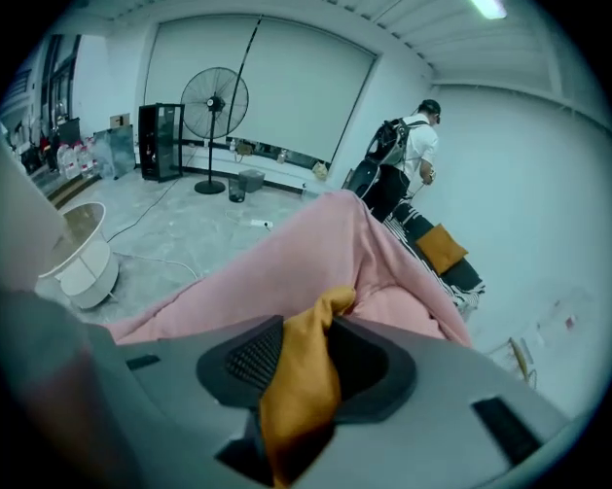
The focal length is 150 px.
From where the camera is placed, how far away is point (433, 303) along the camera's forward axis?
0.401ft

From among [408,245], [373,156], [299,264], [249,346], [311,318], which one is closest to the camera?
[249,346]

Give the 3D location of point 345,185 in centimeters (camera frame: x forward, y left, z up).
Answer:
(224.6, -65.3, 97.3)

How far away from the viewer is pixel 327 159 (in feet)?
7.249

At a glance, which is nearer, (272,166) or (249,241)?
(249,241)

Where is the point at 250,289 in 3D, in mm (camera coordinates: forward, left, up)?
(147, 59, -48)

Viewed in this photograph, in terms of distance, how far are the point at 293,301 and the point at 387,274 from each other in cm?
10.6

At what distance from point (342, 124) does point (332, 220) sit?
8.245ft

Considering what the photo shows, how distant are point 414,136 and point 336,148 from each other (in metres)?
1.500

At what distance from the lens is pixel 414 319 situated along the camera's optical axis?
0.117 meters

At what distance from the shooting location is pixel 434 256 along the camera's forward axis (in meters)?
1.245

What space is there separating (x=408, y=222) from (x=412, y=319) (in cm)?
214.9

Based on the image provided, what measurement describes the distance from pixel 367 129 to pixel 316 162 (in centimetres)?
97.1

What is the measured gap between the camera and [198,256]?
0.957 m

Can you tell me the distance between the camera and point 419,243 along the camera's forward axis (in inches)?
58.09

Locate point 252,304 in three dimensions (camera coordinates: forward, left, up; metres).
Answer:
(0.141, 0.055, -0.063)

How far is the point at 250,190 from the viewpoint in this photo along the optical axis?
1.879 m

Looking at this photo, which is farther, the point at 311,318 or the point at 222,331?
the point at 311,318

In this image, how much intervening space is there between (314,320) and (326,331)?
14mm

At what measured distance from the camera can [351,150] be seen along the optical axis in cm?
193.5

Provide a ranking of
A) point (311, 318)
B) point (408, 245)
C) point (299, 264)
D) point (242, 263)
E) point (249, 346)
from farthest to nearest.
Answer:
point (408, 245) → point (242, 263) → point (299, 264) → point (311, 318) → point (249, 346)

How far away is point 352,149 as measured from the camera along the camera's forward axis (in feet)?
6.320

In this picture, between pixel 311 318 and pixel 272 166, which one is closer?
pixel 311 318
